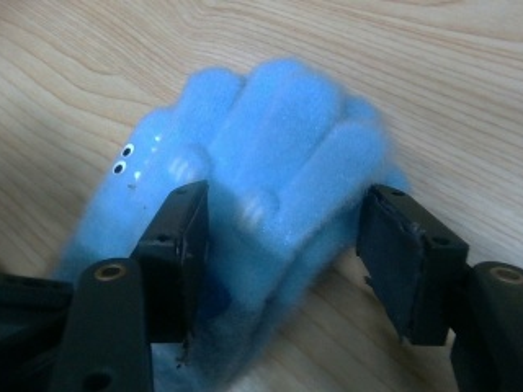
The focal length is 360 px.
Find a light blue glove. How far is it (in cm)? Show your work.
Position in the image: (270, 134)
Opposite edges: (133, 133), (306, 284)
Apparent size = sqrt((306 - 133)**2 + (284 - 133)**2) = 230 px
True size ~ 6.6 cm
Distance = focal length * true size / apparent size = 360 * 6.6 / 230 = 10.3 cm
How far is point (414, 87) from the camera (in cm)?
12.1
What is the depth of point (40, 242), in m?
0.136
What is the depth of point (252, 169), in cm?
10.2
